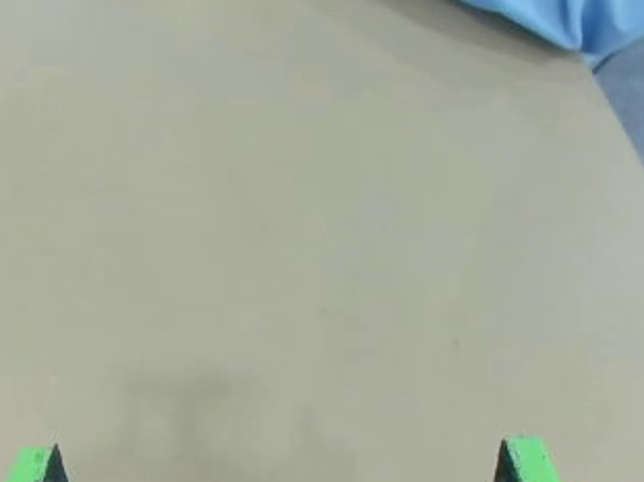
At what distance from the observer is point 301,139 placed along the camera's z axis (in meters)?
0.493

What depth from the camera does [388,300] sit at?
475mm

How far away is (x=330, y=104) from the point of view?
0.503 m

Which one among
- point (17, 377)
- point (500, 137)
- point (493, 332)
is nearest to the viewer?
point (17, 377)

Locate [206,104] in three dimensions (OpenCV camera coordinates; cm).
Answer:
(-7.6, -9.0, 48.7)

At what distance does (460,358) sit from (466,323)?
24mm

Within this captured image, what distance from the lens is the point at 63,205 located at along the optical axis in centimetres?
45.1

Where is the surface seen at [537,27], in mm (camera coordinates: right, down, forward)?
(154, -152, 509)

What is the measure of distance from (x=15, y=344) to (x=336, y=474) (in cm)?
20.9

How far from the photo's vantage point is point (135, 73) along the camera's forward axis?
0.483m

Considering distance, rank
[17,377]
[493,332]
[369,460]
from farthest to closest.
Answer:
1. [493,332]
2. [369,460]
3. [17,377]

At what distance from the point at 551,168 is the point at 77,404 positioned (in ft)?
1.175

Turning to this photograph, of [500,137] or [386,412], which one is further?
[500,137]

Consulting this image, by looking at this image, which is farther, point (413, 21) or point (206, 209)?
point (413, 21)

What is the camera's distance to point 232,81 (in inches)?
19.47

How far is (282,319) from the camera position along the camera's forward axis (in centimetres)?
45.9

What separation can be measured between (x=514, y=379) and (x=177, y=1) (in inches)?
13.59

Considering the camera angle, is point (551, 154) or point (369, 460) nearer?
point (369, 460)

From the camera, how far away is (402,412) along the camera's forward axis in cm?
45.8

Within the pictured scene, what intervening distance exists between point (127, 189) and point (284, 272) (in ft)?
0.367

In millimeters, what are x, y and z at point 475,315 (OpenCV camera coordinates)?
(100, 48, 483)

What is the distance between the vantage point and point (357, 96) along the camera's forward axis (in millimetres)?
509

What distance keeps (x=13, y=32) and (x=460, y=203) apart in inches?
12.93
